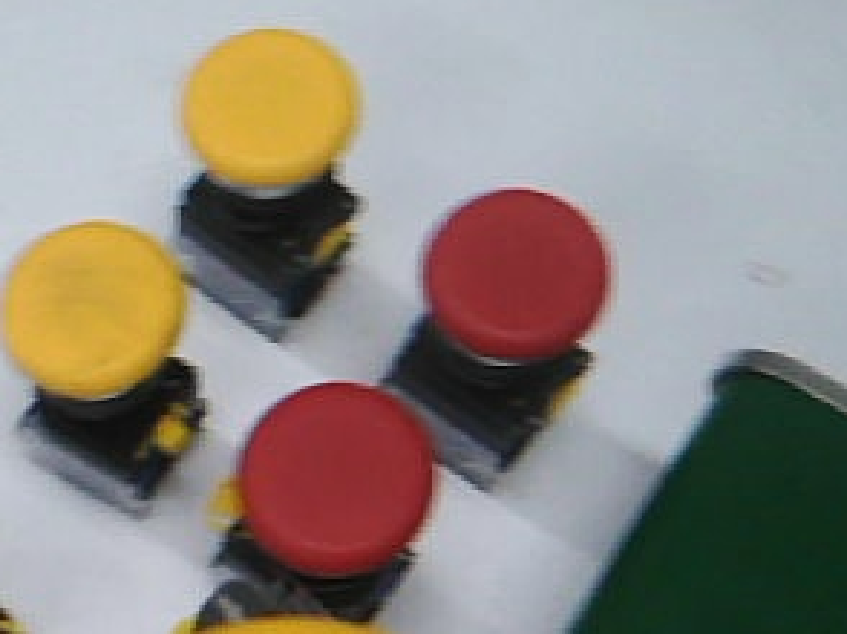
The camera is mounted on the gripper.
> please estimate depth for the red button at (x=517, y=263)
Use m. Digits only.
0.280
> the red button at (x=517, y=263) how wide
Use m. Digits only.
0.036
